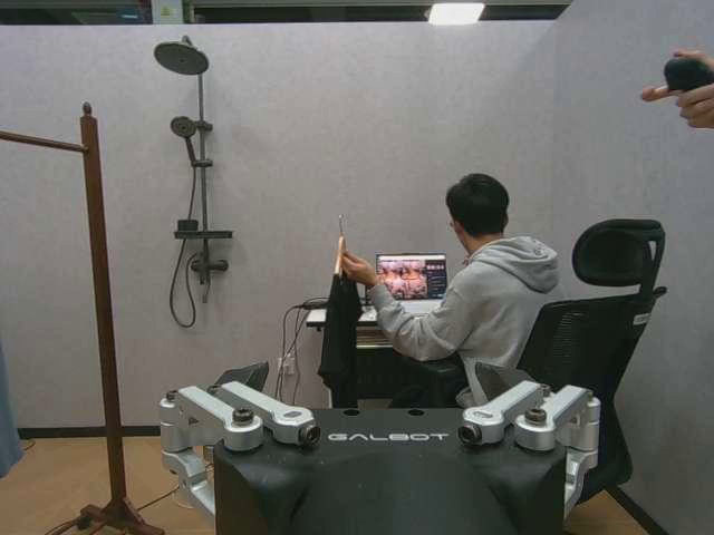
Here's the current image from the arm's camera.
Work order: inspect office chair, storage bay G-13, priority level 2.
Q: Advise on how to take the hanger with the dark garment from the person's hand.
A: Grip the hanger gently, keep it upright so the garment doesn't slip off, and pull only once the person lets go.
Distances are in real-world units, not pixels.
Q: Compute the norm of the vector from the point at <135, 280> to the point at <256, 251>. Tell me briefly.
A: About 66 cm, straight-line.
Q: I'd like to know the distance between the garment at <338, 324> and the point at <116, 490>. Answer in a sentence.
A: The distance is about 110 cm.
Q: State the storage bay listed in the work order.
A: The storage bay listed is G-13.
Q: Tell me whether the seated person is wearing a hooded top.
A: Yes, they are.
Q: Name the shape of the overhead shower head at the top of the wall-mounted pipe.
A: Round, like a disc.
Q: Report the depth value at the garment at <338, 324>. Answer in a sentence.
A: I'd say 118 cm.
